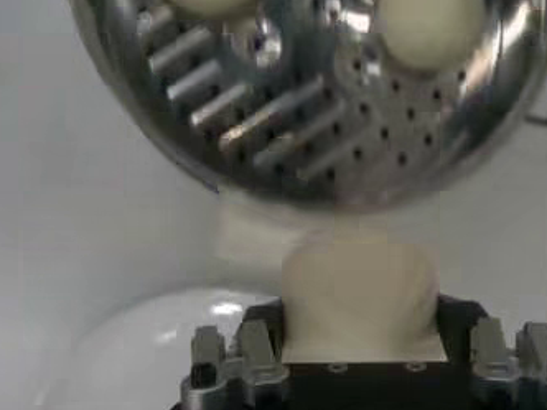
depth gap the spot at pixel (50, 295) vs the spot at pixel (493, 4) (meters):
0.147
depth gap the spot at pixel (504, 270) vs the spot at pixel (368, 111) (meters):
0.153
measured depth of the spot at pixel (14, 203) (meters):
0.505
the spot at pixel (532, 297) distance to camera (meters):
0.532
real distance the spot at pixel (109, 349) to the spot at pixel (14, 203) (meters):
0.154
